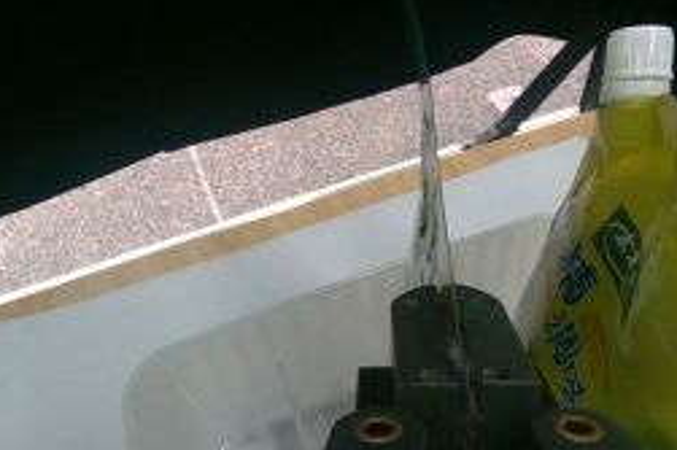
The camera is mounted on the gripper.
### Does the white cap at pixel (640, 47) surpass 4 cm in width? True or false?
false

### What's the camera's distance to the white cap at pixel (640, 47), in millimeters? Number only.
176

